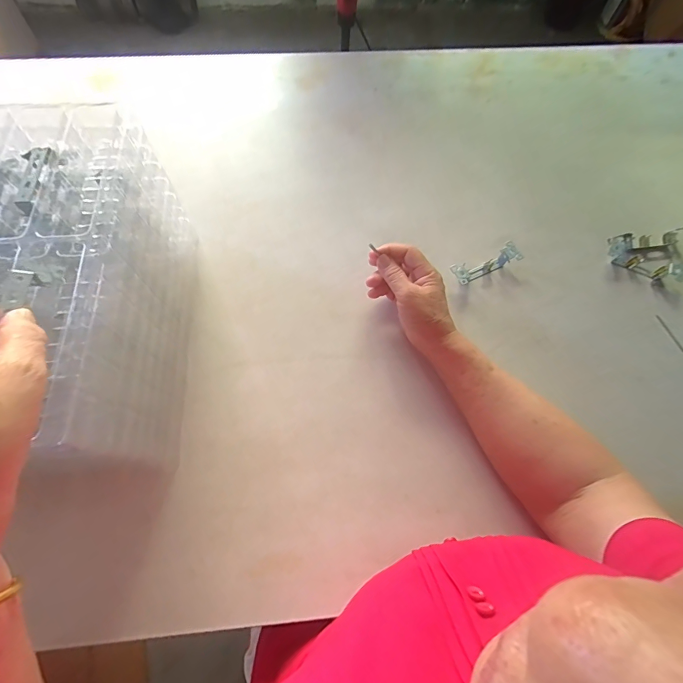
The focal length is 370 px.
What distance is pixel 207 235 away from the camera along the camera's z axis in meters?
0.555

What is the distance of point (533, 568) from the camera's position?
10.77 inches

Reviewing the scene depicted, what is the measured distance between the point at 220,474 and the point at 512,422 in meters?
0.333

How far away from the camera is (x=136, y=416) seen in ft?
1.139

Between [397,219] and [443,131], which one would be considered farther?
[443,131]

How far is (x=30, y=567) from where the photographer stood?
0.391 meters

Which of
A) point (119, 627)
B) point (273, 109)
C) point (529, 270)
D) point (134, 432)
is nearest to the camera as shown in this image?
point (134, 432)

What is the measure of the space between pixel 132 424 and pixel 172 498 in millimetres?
131

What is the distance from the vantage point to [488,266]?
54.2 cm

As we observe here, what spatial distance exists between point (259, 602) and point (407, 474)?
0.674 feet

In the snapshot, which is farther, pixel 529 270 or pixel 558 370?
pixel 529 270

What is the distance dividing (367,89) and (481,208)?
12.62 inches

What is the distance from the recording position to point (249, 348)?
1.614 feet

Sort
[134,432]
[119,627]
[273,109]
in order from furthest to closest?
1. [273,109]
2. [119,627]
3. [134,432]

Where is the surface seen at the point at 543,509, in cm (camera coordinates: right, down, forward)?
(21.6, 18.0, 40.0)

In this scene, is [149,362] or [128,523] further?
[128,523]

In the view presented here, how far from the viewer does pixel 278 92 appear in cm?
71.0

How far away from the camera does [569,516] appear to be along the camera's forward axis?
1.215 ft

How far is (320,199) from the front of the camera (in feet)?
1.977

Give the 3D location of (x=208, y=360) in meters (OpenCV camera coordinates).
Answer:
(-0.173, 0.024, 0.485)

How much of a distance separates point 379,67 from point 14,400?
0.789 meters

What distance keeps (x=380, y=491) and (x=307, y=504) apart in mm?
85

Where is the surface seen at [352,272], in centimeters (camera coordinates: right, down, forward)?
(1.5, -9.9, 53.2)
